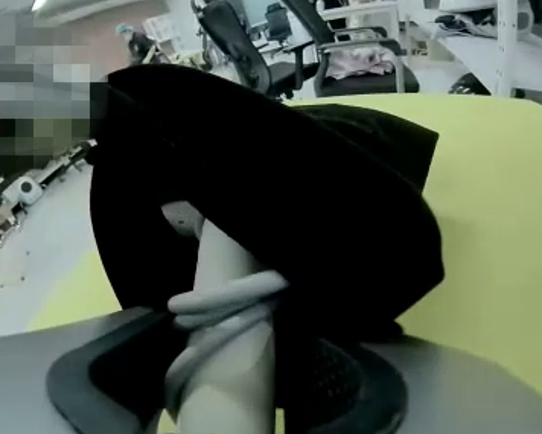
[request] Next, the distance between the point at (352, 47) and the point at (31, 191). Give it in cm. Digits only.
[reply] 406
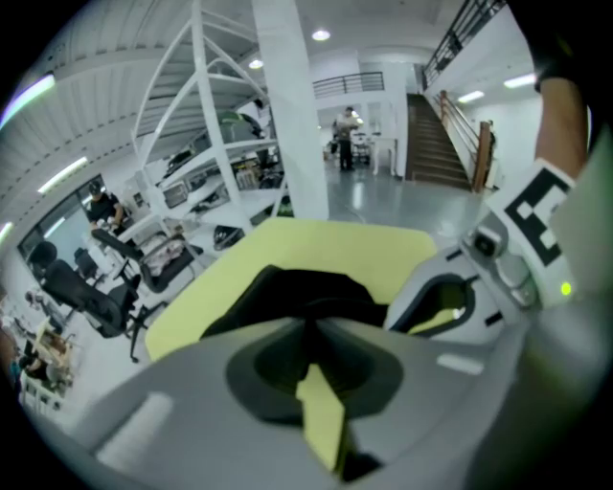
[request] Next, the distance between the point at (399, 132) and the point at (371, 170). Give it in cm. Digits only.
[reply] 138
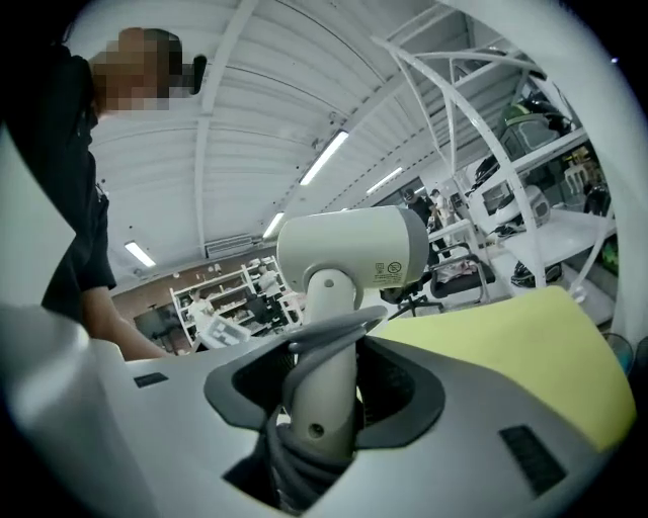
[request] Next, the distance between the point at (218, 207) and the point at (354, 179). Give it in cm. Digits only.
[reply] 351
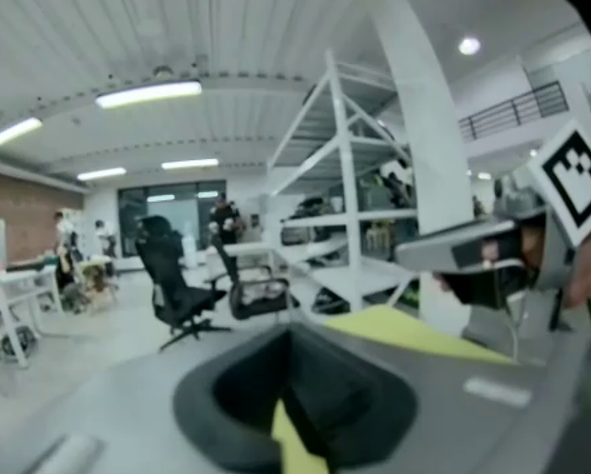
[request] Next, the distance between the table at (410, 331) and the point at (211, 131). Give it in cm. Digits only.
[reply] 413
